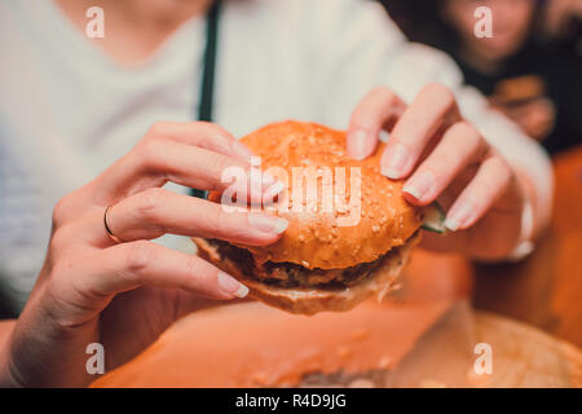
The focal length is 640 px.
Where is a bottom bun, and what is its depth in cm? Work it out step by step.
Pixel: (314, 294)
Edges: (198, 255), (395, 283)
Apparent size = sqrt((395 - 198)^2 + (283 - 255)^2) = 199 px
Actual size ≈ 9.2 cm
Distance from the camera = focal length * actual size / apparent size = 640 * 9.2 / 199 = 29.6 cm
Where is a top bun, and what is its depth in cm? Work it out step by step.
Pixel: (330, 225)
Edges: (261, 128), (383, 254)
Apparent size = sqrt((383 - 261)^2 + (254 - 128)^2) = 175 px
Actual size ≈ 7.9 cm
Distance from the camera = focal length * actual size / apparent size = 640 * 7.9 / 175 = 28.9 cm
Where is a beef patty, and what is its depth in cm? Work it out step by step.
Pixel: (296, 271)
Edges: (219, 252), (397, 255)
Apparent size = sqrt((397 - 219)^2 + (255 - 252)^2) = 178 px
Actual size ≈ 8.2 cm
Distance from the camera = focal length * actual size / apparent size = 640 * 8.2 / 178 = 29.5 cm
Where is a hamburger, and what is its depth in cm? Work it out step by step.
Pixel: (321, 230)
Edges: (311, 313), (336, 132)
Apparent size = sqrt((336 - 311)^2 + (313 - 132)^2) = 183 px
Actual size ≈ 8.3 cm
Distance from the camera = focal length * actual size / apparent size = 640 * 8.3 / 183 = 29.0 cm
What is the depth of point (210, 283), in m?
0.263
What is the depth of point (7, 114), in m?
0.334
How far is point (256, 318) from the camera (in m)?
0.381
